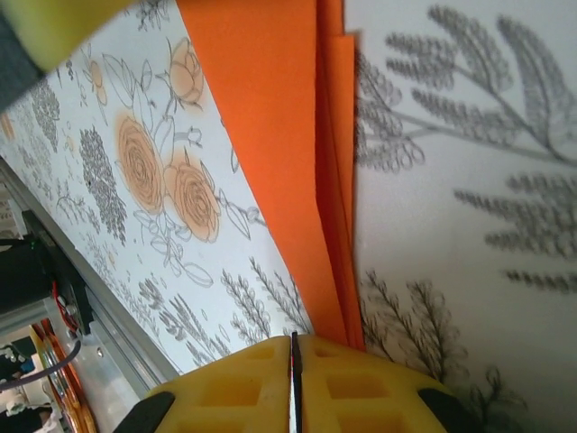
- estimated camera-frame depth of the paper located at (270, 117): 7.4 cm
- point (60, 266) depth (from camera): 33.4 cm
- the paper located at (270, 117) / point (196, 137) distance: 3.8 cm
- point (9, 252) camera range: 35.7 cm
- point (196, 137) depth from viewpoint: 10.4 cm
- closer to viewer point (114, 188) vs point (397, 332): point (397, 332)
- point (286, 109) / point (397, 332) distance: 5.0 cm
